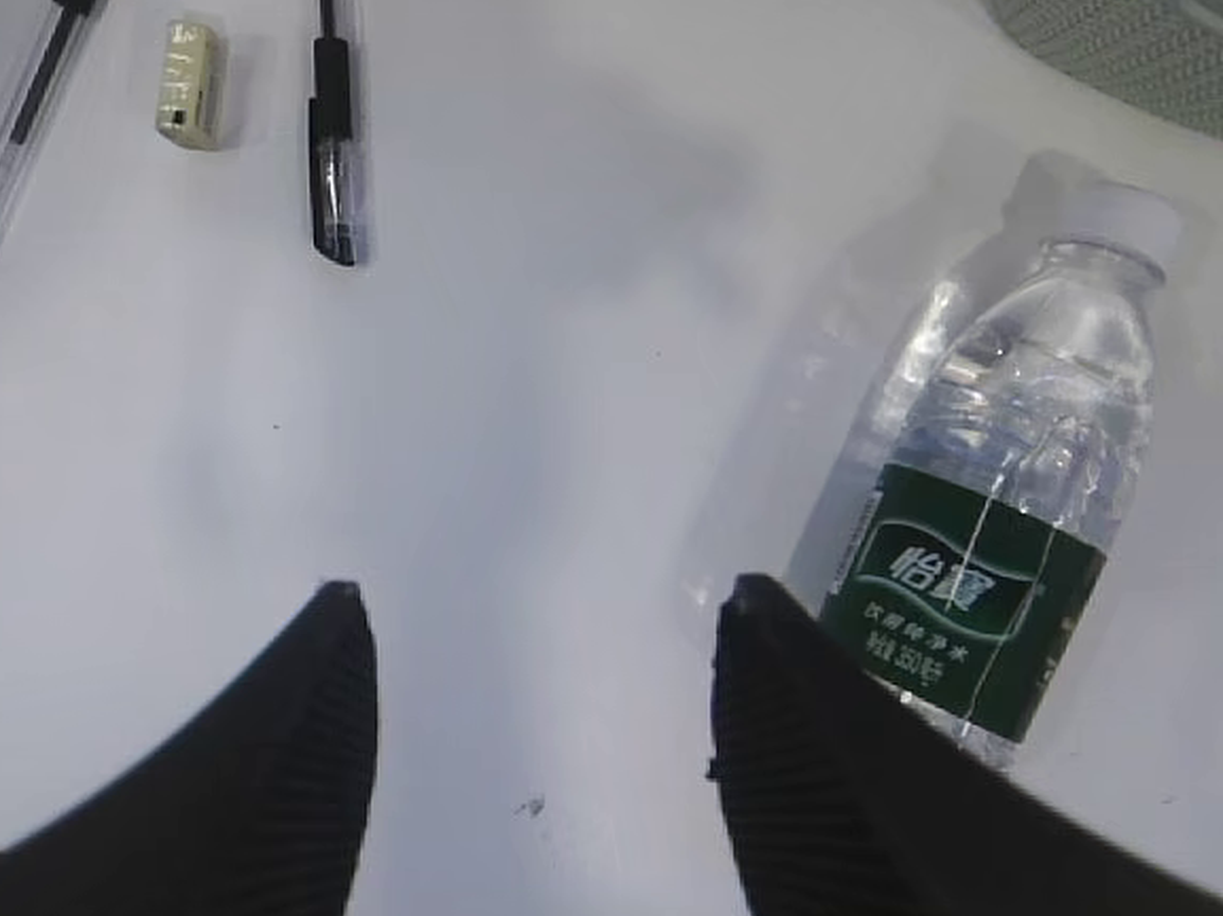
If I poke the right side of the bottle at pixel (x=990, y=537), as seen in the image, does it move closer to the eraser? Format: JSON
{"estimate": "yes"}
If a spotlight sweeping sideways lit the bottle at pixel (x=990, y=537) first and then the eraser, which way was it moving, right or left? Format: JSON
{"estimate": "left"}
